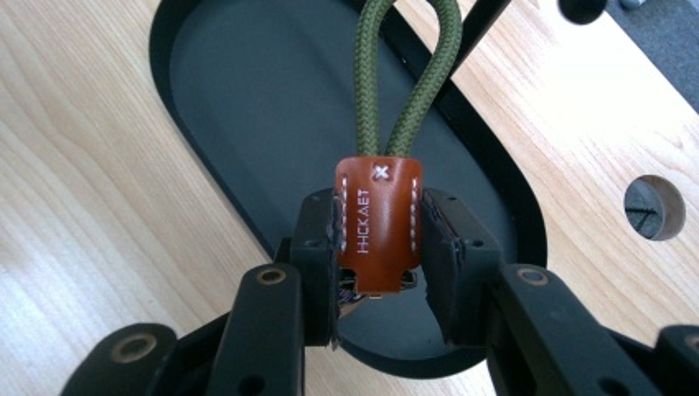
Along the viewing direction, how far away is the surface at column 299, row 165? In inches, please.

I'd say 9.3 in.

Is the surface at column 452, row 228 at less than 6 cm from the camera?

No.

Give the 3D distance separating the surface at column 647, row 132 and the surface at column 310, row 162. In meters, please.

~0.251 m

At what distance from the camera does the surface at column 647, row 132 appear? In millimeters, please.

266 mm, roughly.

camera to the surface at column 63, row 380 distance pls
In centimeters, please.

Looks like 20.4 cm.

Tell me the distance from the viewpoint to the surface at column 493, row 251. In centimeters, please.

Depth: 7.3 cm.

